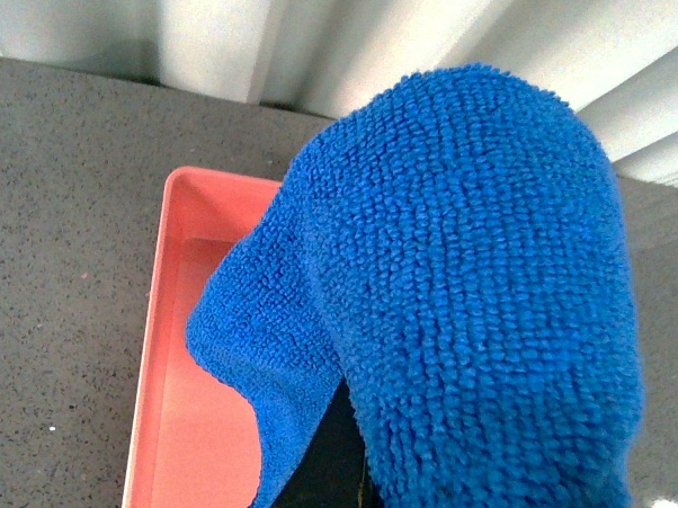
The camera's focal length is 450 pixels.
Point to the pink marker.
This image doesn't seem to have a pink marker in it.
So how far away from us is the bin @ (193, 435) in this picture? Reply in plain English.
From the look of it, the bin @ (193, 435) is 324 mm from the camera.
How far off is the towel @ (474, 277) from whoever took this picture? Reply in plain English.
In camera coordinates, the towel @ (474, 277) has a depth of 66 mm.
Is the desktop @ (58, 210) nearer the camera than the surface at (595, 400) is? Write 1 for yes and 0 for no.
0
